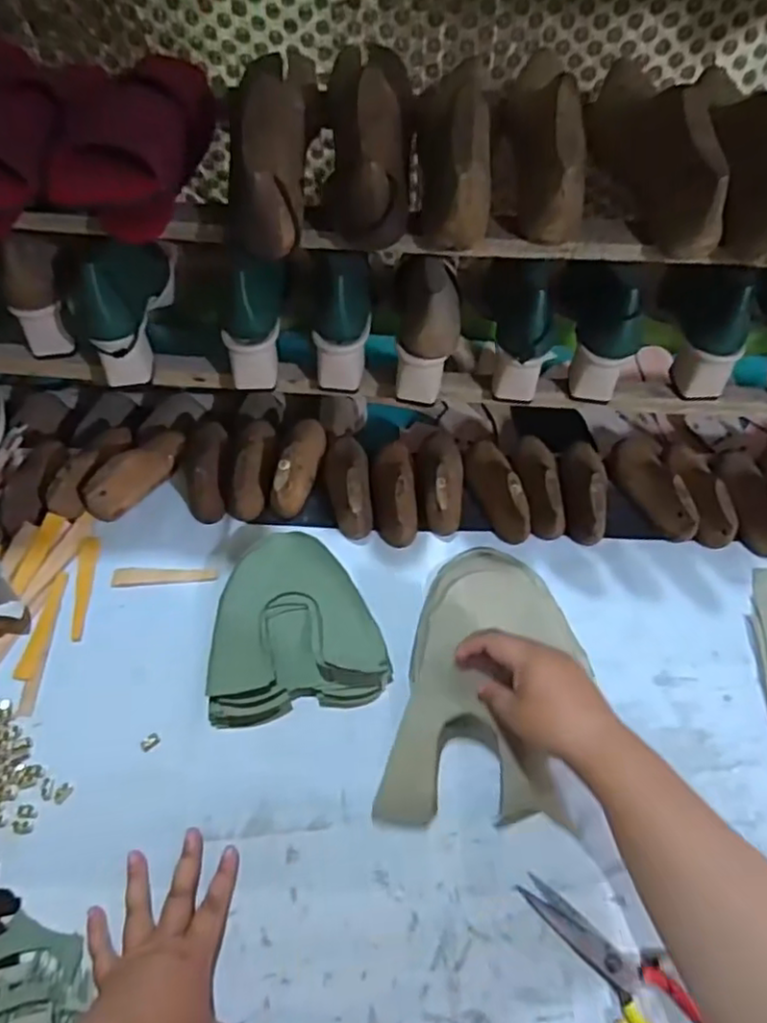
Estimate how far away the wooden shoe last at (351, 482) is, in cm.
74.1
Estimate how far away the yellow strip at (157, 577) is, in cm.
70.8
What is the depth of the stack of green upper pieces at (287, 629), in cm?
65.8
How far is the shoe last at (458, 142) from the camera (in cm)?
54.4
